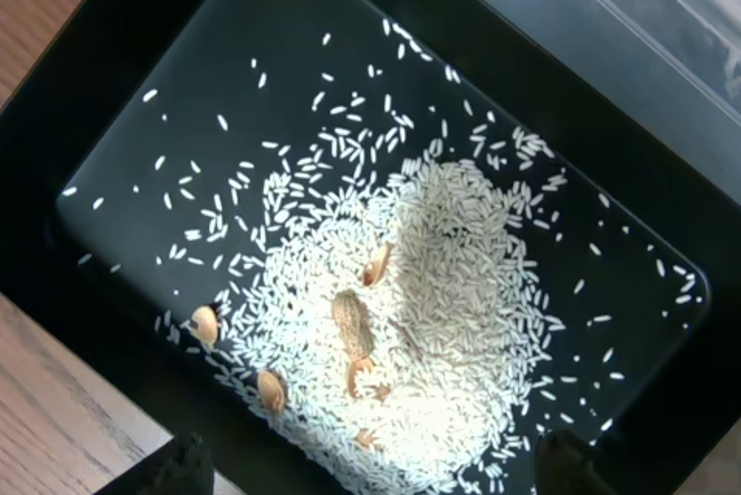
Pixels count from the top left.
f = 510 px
Question: wrist cam: the black tray seen at (53, 140) above or below the jaws' center line, how far
Report lengths in cm. A rough figure will do. Number only. Positive means up.
Answer: 3

Question: How much more forward travel do the fingers need to be level with the black tray seen at (53, 140), in cm? A rough figure will do. Number only.
Answer: 13

Question: How far do the fingertips need to slide left or right to match up with the black tray seen at (53, 140), in cm? A rough figure will do. Number only. Positive means right.
Answer: -13

